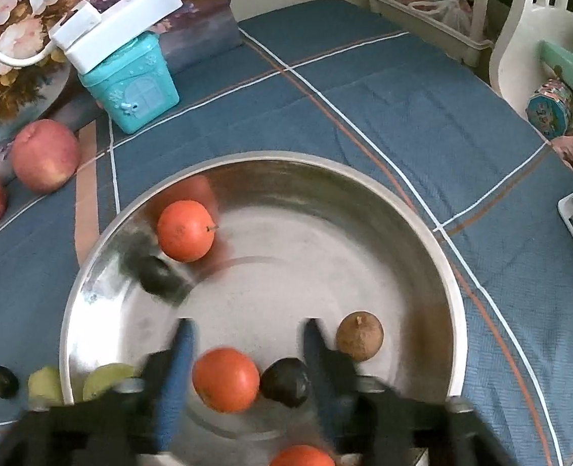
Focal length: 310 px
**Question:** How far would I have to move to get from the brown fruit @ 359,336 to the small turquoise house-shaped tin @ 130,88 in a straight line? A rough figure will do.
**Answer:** 27cm.

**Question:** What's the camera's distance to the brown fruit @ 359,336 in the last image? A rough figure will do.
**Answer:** 15cm.

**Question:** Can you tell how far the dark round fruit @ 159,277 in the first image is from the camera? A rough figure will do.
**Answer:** 19cm.

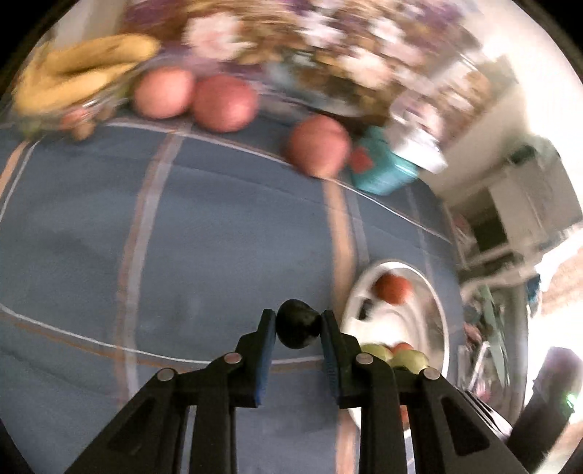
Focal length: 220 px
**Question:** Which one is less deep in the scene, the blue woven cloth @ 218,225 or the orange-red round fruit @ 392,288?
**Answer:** The blue woven cloth.

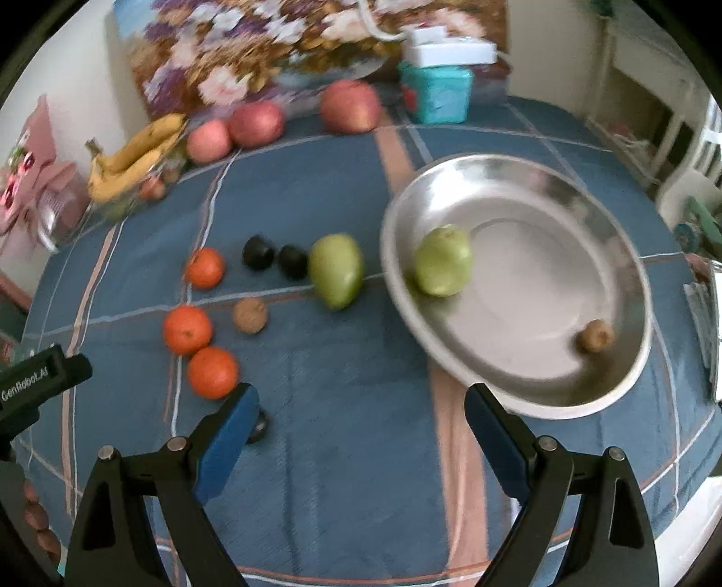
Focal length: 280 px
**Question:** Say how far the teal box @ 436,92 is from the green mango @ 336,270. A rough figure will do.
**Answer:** 27cm.

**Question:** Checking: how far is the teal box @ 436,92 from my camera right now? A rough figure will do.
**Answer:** 25cm.

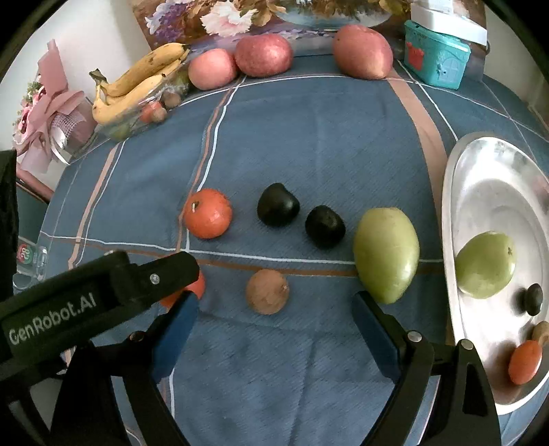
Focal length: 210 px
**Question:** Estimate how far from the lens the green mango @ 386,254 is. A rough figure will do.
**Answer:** 9cm.

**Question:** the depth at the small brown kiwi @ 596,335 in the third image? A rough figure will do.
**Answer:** 14cm.

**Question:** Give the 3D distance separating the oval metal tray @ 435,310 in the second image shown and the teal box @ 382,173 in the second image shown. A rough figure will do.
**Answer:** 22cm.

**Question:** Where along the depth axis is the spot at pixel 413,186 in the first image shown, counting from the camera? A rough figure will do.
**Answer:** 21cm.

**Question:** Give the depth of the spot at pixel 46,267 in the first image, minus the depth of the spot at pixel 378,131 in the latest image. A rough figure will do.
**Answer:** 6cm.

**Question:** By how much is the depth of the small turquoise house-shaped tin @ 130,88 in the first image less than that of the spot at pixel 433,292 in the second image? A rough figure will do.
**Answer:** 5cm.

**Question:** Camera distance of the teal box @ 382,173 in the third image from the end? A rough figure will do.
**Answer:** 28cm.

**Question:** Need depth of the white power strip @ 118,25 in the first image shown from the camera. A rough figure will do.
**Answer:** 19cm.

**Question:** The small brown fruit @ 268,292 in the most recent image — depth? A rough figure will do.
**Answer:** 11cm.

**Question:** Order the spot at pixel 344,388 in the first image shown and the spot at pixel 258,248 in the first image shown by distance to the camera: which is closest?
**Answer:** The spot at pixel 344,388 in the first image shown.

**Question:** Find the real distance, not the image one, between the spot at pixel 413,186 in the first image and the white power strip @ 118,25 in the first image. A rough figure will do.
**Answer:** 27cm.

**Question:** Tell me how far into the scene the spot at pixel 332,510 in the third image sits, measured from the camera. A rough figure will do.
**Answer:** 13cm.

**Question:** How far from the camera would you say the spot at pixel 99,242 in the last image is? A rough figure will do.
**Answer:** 19cm.

